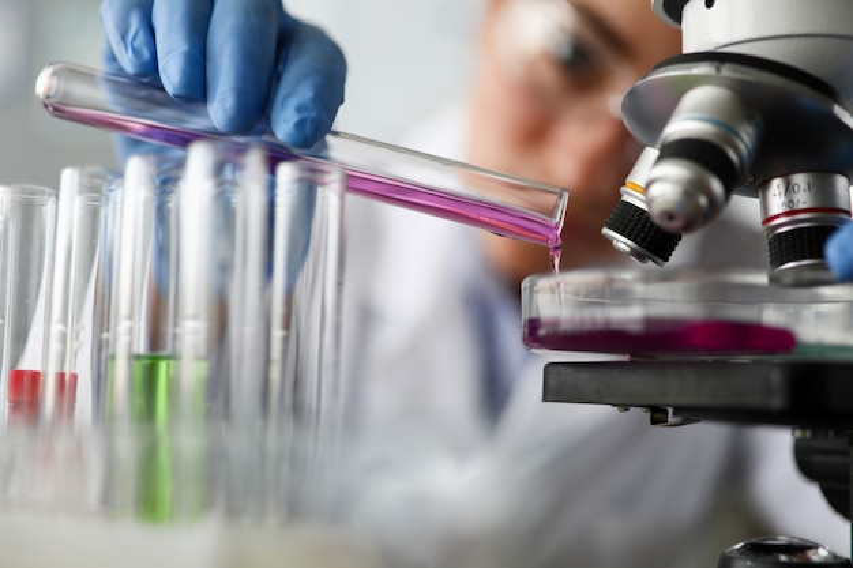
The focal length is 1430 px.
The test tube with green liquid at (151, 349) sits 0.410 m from the camera.
